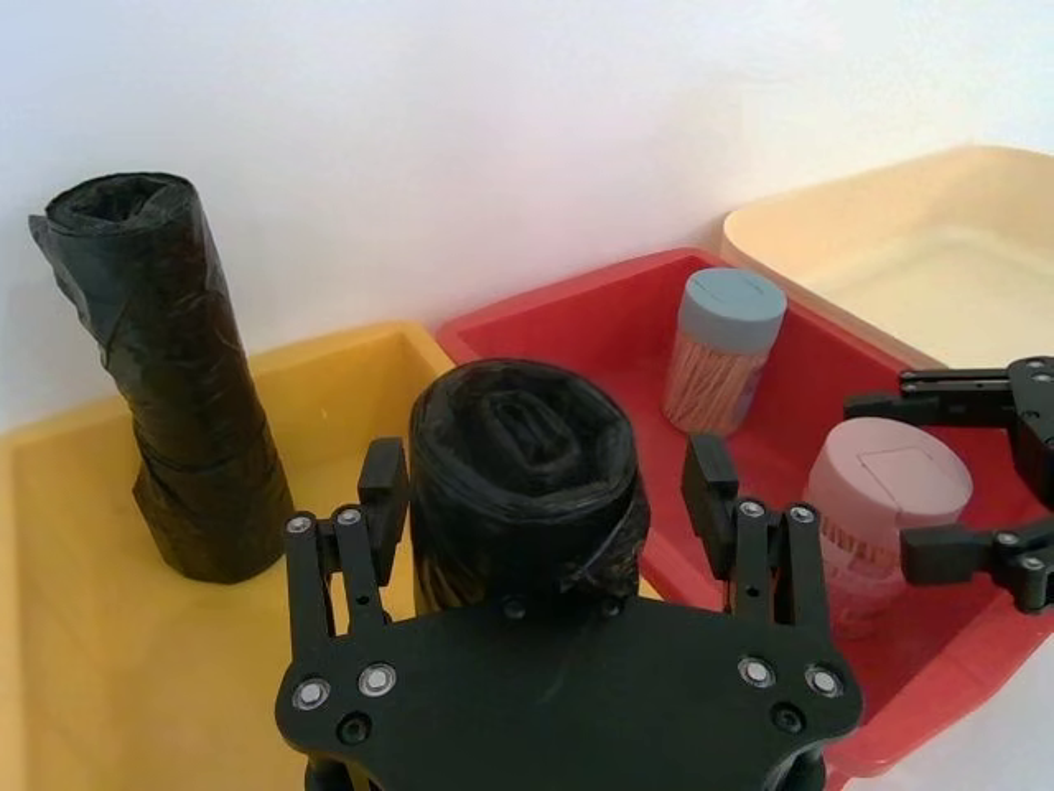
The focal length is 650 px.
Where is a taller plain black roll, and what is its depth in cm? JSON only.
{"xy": [125, 239], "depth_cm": 19.1}
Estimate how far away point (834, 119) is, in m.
0.436
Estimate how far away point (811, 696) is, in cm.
10.2
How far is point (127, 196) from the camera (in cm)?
21.0
